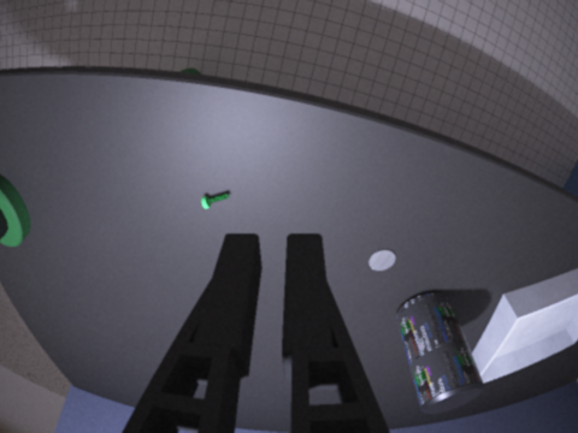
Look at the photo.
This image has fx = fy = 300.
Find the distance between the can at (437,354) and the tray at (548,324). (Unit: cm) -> 37.1 centimeters
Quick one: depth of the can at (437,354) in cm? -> 23.1 centimeters
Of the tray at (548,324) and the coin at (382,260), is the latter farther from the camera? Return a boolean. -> false
